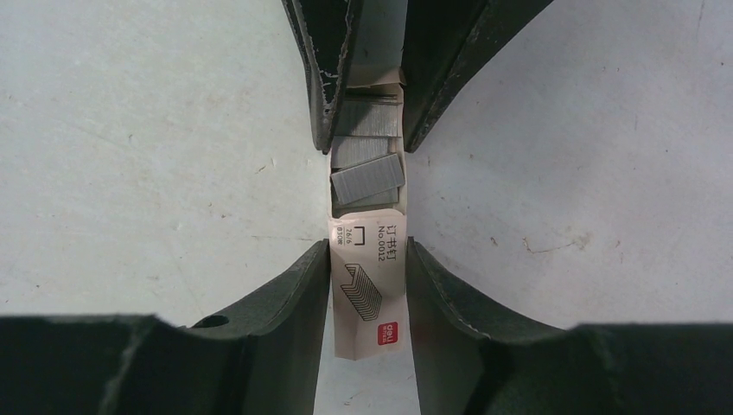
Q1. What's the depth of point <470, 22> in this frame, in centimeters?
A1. about 8.9cm

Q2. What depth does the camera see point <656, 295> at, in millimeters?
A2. about 211mm

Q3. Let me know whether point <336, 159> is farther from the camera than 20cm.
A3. no

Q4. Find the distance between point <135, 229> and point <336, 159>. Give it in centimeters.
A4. about 7.6cm

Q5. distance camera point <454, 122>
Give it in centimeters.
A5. about 15.6cm

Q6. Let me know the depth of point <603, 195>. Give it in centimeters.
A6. about 18.6cm

